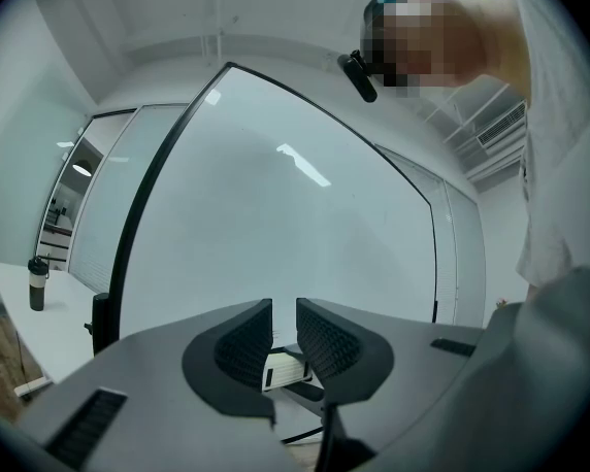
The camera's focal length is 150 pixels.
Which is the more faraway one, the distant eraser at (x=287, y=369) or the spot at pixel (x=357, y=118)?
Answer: spot at pixel (x=357, y=118)
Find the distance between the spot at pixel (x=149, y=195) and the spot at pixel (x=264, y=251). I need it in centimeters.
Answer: 19.7
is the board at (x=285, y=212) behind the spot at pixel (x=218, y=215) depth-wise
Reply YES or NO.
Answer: YES
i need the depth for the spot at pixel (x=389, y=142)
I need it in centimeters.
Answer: 121.6
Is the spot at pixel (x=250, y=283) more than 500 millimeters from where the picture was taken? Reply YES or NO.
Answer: NO
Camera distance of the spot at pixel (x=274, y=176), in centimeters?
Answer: 27.3
